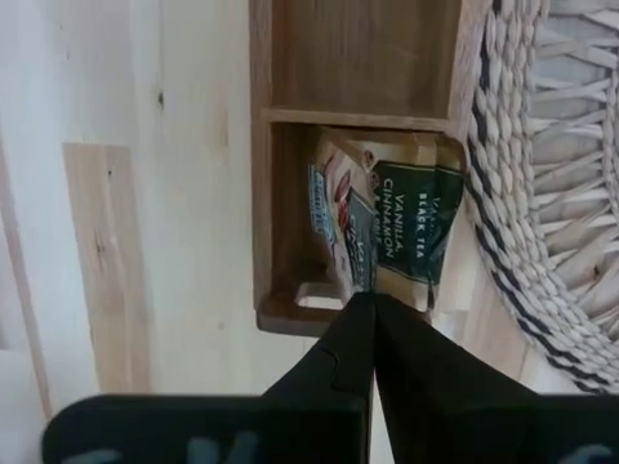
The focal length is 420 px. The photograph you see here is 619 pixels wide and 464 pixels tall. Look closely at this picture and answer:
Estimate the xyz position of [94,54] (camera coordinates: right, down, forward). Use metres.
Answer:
(-0.103, -0.085, 0.207)

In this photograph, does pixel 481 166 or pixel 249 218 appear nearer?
pixel 481 166

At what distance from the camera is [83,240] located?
242 millimetres

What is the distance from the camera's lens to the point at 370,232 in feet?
0.523

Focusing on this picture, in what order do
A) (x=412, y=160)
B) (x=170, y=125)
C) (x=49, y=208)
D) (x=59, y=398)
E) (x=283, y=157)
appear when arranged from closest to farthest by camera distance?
(x=412, y=160) < (x=283, y=157) < (x=170, y=125) < (x=49, y=208) < (x=59, y=398)

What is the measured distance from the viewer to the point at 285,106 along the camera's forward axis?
16.0 cm

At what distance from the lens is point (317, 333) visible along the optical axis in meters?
0.163

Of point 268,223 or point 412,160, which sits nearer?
point 412,160

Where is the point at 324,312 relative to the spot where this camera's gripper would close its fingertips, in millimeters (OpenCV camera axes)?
(-10, 13, 60)

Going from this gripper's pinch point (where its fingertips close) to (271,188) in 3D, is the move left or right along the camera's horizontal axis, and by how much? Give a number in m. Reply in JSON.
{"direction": "left", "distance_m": 0.031}

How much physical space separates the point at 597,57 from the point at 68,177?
0.854 feet

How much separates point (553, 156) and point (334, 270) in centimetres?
11.2

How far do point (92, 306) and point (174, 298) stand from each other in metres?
0.054

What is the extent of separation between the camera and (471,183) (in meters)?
0.194

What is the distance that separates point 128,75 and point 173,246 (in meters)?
0.089

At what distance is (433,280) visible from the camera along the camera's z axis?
6.07 inches

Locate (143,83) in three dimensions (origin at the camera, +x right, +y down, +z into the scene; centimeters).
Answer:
(-8.0, -7.2, 20.7)

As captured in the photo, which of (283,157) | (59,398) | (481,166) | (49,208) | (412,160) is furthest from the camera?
(59,398)

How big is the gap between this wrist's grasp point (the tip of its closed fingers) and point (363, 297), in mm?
6

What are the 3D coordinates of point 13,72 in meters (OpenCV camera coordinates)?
(-0.147, -0.079, 0.216)

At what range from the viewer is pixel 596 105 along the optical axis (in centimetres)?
17.4

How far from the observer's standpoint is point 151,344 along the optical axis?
259 millimetres

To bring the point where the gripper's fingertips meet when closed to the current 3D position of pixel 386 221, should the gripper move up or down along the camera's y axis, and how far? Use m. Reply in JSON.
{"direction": "up", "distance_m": 0.023}

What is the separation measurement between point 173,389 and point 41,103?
0.588 ft

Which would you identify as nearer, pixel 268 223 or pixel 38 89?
pixel 268 223

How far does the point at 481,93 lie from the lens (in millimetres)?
180

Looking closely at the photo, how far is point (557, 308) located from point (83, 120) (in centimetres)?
25.9
